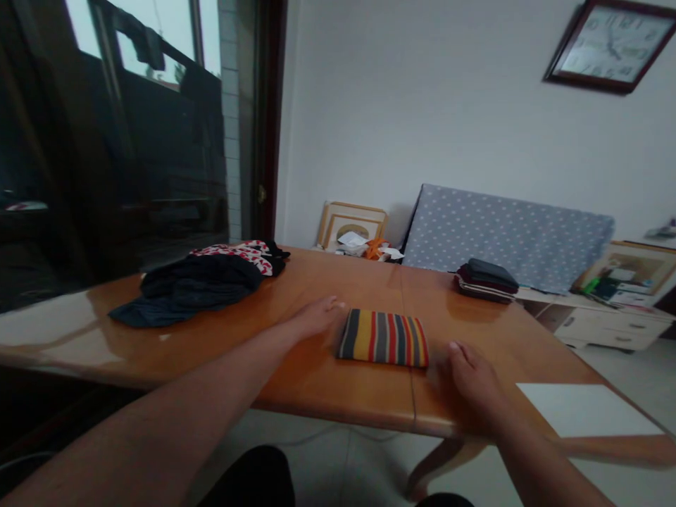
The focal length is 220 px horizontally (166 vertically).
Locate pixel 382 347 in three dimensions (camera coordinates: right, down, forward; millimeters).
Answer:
(87, 243, 419)

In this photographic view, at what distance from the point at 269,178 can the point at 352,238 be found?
72.0 cm

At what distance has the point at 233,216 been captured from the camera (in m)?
1.725

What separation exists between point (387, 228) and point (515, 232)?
2.866ft

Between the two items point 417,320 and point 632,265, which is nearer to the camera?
point 417,320

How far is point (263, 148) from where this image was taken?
1.388m

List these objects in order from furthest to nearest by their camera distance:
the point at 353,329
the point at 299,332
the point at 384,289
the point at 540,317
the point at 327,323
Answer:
the point at 540,317, the point at 384,289, the point at 353,329, the point at 327,323, the point at 299,332

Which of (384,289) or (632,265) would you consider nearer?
(384,289)

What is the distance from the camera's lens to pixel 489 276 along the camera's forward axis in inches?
27.17

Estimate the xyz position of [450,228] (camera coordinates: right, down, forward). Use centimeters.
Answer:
(76.3, -22.4, 141.4)

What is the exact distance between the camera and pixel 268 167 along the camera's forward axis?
1.450 m

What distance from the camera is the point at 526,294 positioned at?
1.474 meters

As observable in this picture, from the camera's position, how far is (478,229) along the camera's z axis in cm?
137.1

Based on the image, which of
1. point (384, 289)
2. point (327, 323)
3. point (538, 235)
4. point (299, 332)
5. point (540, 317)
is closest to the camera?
point (299, 332)

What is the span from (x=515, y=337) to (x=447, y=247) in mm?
1074

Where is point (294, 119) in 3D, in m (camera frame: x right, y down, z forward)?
(-0.252, -1.116, 1.531)

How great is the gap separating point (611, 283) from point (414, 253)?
1662 mm

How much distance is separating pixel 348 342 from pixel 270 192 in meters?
1.385

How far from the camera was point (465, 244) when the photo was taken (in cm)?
142.9

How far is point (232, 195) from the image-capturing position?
1641 mm

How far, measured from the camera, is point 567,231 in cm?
128.6

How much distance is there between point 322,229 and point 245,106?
998 mm

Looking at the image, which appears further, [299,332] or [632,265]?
[632,265]
